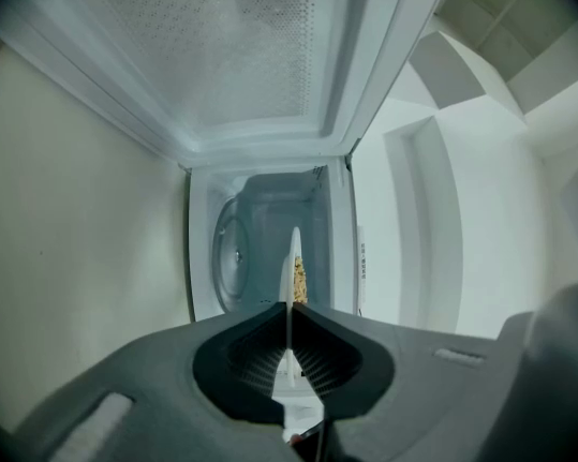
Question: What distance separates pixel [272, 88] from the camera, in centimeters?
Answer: 10.7 centimeters.

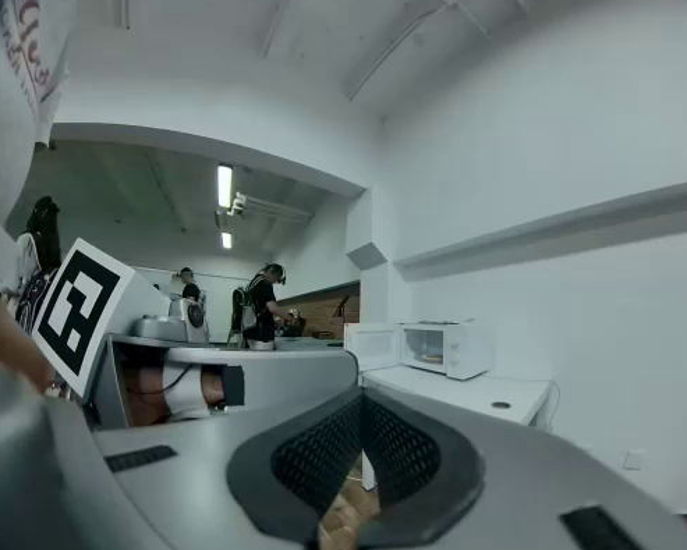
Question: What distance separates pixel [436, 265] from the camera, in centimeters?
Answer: 142.3 centimeters.

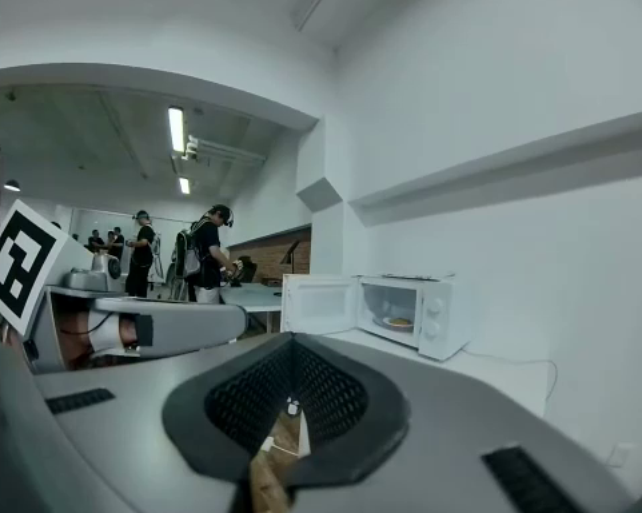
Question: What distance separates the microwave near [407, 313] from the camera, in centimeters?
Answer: 100.5 centimeters.

